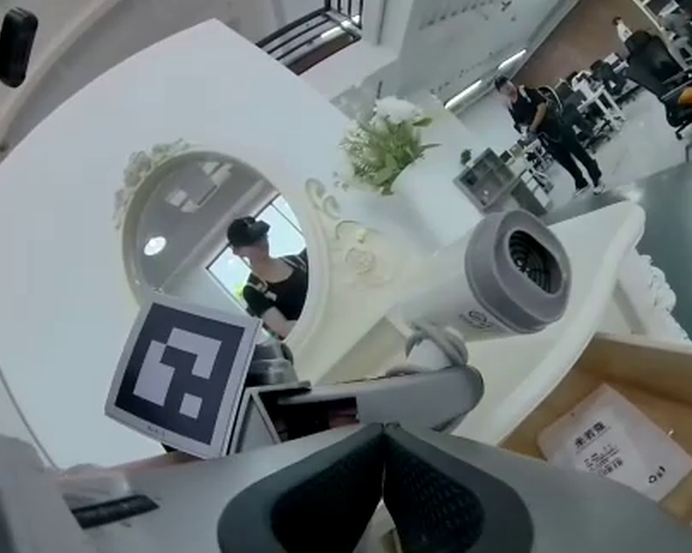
camera range to the surface at (501, 420): 6.6 in.
camera-to-surface at (566, 180) distance: 106.9 in.
the hair dryer at (513, 274) observed depth: 4.2 in.
direct distance the hair dryer at (513, 274)–the surface at (345, 475): 4.3 in.
